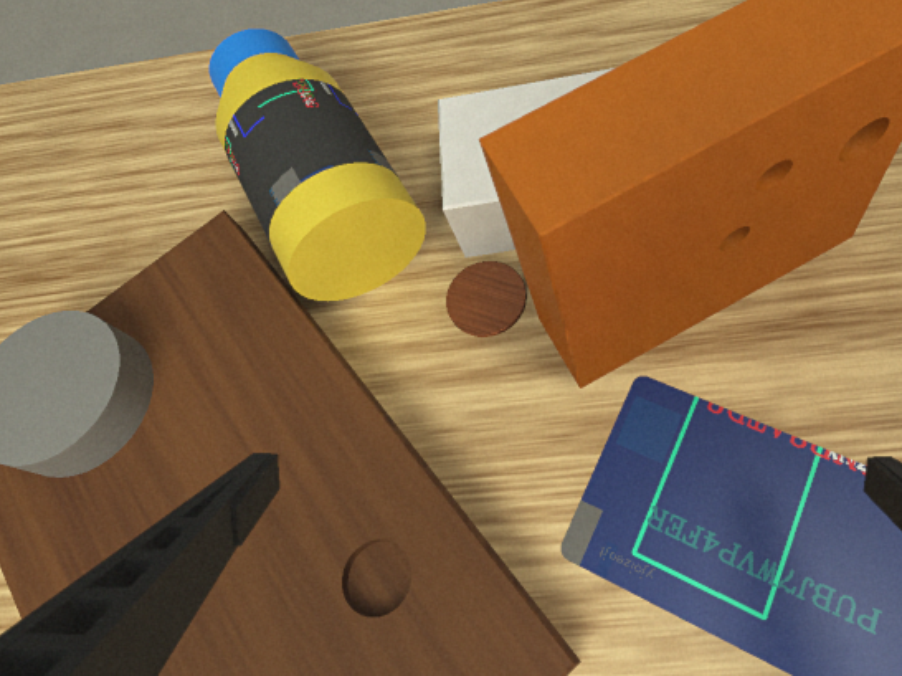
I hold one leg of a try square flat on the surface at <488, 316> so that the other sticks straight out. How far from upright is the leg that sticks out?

0 deg

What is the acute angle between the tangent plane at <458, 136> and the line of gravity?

90 deg

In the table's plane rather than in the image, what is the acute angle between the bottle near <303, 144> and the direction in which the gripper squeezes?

59 deg

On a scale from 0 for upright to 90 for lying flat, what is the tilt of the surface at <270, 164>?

67 deg

